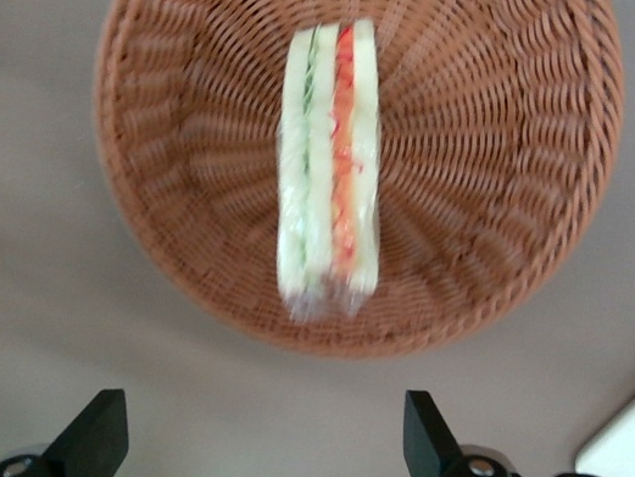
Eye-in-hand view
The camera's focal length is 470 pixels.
Operator: whether point column 460, row 223 is farther from the viewer than point column 334, row 375
Answer yes or no.
Robot: no
Operator: Who's farther from the camera here, point column 324, row 295 or point column 66, row 153?
Robot: My answer is point column 66, row 153.
Operator: Which has the larger depth value, point column 502, row 356 or point column 219, row 17?
Robot: The farther one is point column 502, row 356.
Operator: What's the straight distance from point column 219, row 17 over to point column 115, row 238? Give it in m.
Robot: Around 0.191 metres.
